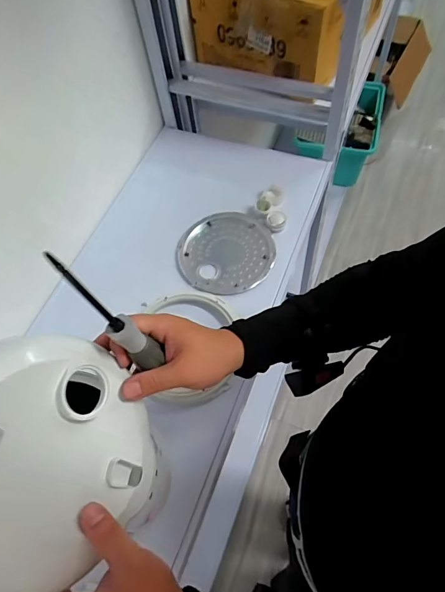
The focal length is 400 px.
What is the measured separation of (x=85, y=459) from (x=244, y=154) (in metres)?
0.75

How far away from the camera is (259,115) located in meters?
0.97

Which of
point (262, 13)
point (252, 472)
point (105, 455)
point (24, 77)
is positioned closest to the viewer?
point (105, 455)

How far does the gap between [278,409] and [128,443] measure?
1.36m

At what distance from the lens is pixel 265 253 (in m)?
0.78

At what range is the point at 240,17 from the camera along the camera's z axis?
0.90 metres

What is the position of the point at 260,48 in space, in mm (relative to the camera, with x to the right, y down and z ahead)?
(88, -573, 935)

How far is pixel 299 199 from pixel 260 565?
1.19m

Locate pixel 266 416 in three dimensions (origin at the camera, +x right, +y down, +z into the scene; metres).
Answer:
(0.169, 0.461, 1.509)

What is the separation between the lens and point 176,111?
0.98 meters

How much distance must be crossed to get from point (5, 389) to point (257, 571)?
1329mm

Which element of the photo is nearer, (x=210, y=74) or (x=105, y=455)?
(x=105, y=455)

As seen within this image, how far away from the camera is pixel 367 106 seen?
79.18 inches

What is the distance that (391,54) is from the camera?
2.23m

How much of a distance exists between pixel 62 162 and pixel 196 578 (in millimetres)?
1238

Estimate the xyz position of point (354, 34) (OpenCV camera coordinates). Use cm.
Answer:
(23.9, -47.4, 72.8)

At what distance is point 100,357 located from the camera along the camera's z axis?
0.37m

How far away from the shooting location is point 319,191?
94.6 cm

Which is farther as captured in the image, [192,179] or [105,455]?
[192,179]

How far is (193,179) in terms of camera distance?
911mm

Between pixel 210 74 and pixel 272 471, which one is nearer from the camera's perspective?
pixel 210 74

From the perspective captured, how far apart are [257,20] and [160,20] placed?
0.21 m

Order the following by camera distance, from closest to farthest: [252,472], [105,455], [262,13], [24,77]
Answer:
[105,455], [24,77], [262,13], [252,472]
